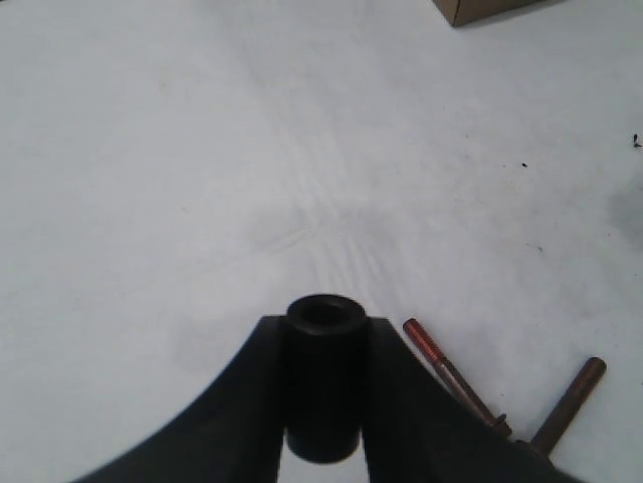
Operator: Which is closer: pixel (194, 189), the black sleeve located at (324, 403)?
Robot: the black sleeve located at (324, 403)
Operator: What is the depth value of pixel (391, 195)? Report lengths in centimeters.
Robot: 32.4 cm
Operator: Pixel (304, 416) or pixel (37, 314): which one is farther away from the camera?
Robot: pixel (37, 314)
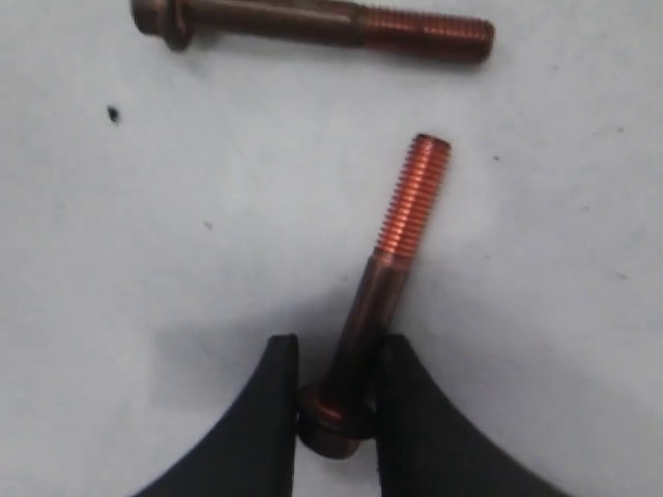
Operator: What is the depth value of the copper-coloured bolt located at (409, 207)? Report lengths in centimeters.
Robot: 10.6 cm
Operator: Pixel (174, 429) or pixel (346, 378): which one is farther away from the camera?
Robot: pixel (174, 429)
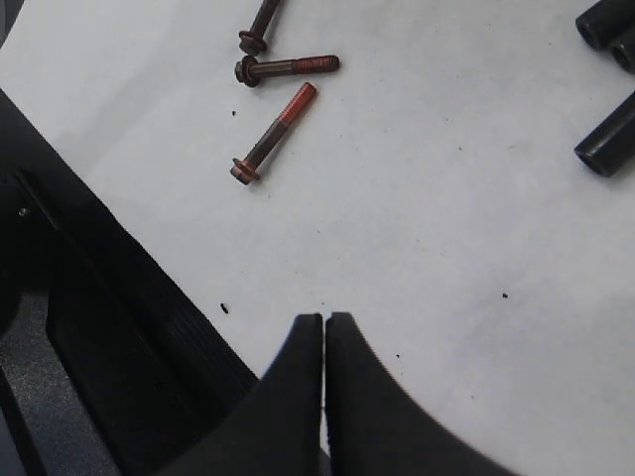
Operator: What is the depth value of the black panel located at (109, 328)? Report lengths in centimeters.
Robot: 34.4 cm
Operator: Pixel (42, 63) or pixel (29, 360): which one is farther away from the camera?
Robot: pixel (42, 63)
